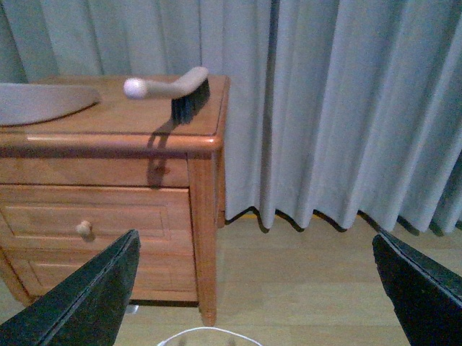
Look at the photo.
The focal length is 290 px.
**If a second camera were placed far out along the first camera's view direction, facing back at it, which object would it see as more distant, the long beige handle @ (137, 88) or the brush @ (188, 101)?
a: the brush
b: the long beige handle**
b

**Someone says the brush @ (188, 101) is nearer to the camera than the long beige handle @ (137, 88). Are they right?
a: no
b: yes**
a

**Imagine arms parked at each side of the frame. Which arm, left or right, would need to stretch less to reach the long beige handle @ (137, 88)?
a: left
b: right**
a

